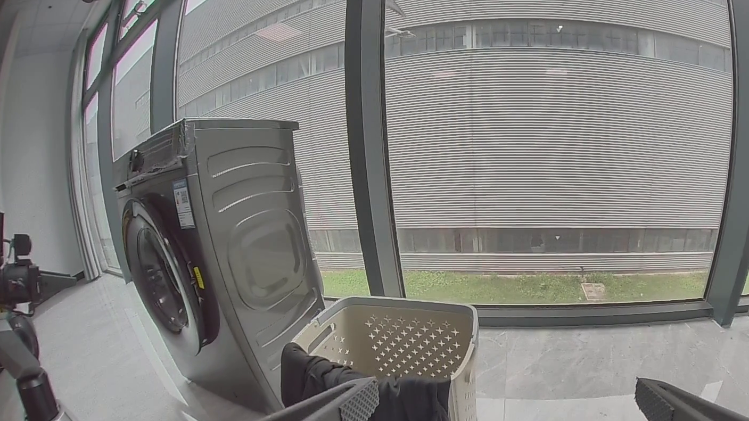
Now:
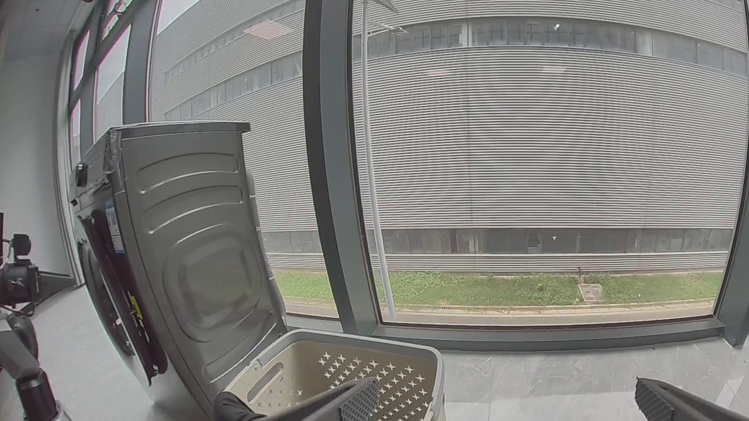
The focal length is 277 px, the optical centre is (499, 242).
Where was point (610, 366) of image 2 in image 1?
[609, 342]
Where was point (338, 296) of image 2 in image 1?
[371, 276]
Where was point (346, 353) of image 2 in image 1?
[391, 314]
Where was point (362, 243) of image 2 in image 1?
[392, 236]
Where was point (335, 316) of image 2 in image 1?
hidden
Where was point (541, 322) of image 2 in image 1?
[548, 302]
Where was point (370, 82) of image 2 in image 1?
[403, 90]
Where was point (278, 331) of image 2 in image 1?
[318, 307]
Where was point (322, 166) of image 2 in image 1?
[363, 161]
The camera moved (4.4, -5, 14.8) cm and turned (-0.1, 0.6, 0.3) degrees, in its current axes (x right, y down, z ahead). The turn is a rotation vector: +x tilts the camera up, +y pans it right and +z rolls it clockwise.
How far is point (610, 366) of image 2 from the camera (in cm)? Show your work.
Match in image 1: (609, 342)
Lens distortion: too large to triangulate
Depth by eye: about 87.3 cm
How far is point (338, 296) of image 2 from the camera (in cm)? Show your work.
Match in image 1: (371, 276)
Lens distortion: too large to triangulate
Depth by eye: about 84.0 cm
